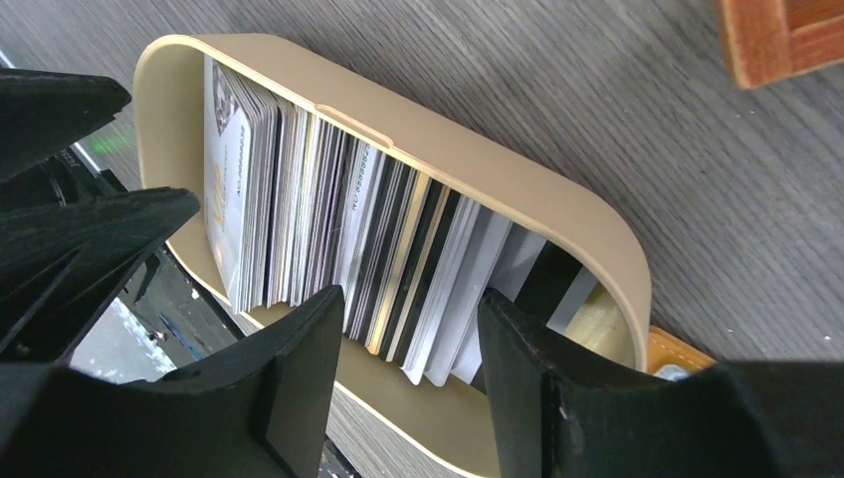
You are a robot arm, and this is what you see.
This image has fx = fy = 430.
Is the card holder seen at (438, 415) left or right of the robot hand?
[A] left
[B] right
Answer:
B
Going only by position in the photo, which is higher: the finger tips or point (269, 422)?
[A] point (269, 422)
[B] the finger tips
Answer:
B
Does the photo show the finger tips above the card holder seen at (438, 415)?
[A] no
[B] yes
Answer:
B
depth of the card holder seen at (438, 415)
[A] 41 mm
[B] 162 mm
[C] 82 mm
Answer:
B
